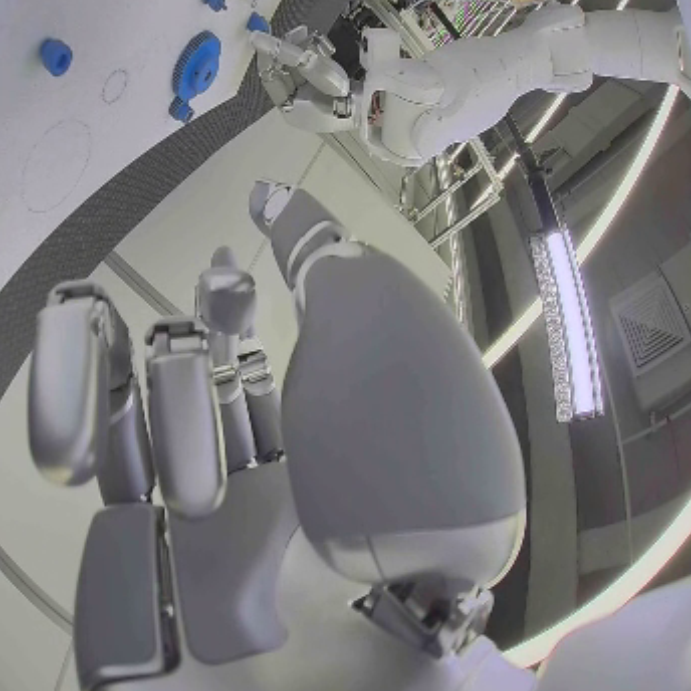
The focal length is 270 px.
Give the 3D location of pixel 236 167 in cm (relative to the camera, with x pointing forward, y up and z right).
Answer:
(101.9, 62.5, -47.5)

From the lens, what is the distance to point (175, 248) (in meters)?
0.846

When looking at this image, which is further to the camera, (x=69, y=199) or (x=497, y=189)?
(x=497, y=189)

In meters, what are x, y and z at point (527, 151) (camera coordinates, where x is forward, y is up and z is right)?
(0.604, 0.414, 0.537)

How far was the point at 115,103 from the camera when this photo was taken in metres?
0.123

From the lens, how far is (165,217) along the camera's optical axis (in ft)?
2.672

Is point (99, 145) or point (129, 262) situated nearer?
point (99, 145)

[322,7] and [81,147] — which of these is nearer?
[81,147]

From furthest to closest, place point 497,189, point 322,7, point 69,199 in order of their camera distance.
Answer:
1. point 497,189
2. point 322,7
3. point 69,199

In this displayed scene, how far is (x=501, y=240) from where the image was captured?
253.3cm

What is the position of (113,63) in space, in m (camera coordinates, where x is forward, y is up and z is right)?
(0.096, 0.151, -0.154)

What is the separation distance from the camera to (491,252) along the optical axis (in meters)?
2.596

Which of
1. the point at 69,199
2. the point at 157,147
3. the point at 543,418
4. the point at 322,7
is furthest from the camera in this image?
the point at 543,418

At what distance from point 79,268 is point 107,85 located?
193 millimetres

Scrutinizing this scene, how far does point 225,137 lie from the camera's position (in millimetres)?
441

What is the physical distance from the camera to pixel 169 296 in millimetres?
827

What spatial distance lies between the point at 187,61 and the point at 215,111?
18.6cm

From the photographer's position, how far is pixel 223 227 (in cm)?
99.6

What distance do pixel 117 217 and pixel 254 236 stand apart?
889 mm

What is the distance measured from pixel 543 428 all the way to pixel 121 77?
269.9cm

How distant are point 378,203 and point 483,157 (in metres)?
0.620

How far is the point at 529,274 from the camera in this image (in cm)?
227.7

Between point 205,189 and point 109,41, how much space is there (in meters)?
1.011
